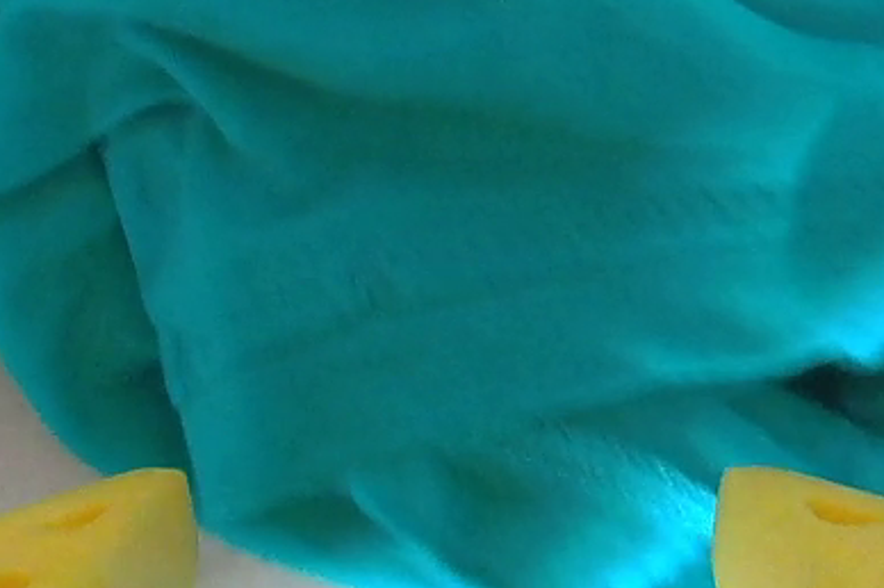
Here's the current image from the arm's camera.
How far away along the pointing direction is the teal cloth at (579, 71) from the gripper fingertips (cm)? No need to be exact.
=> Approx. 3 cm.
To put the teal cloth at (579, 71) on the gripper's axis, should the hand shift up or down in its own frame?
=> Up.
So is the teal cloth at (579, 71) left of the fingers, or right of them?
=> Right.
